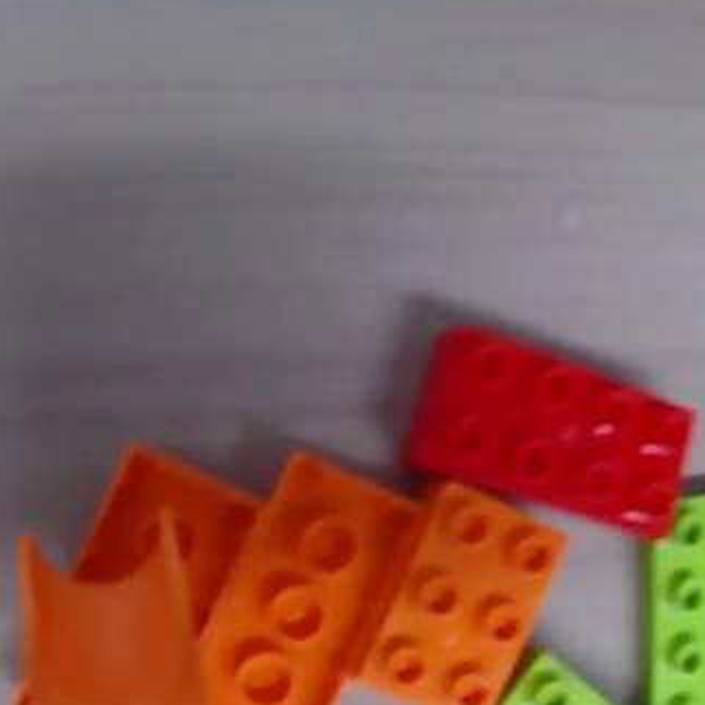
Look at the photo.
[request] How far from the camera would you say the red brick at (x=547, y=424) is?
[reply] 19.3 centimeters.
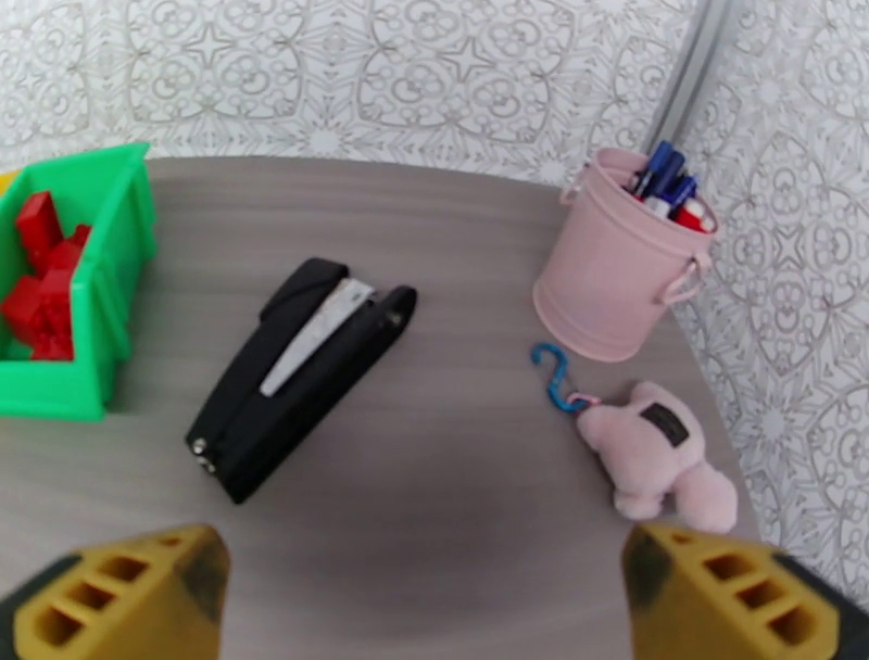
[request] How far from the camera would you say the pink pen cup at (x=614, y=270) is?
[reply] 25.0 centimeters.
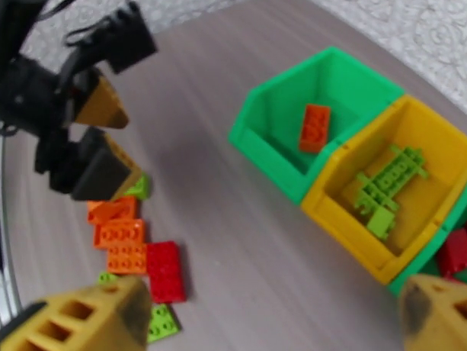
[request] How far from the camera would you say the orange lego at (x=314, y=127) is?
[reply] 39.5 centimeters.
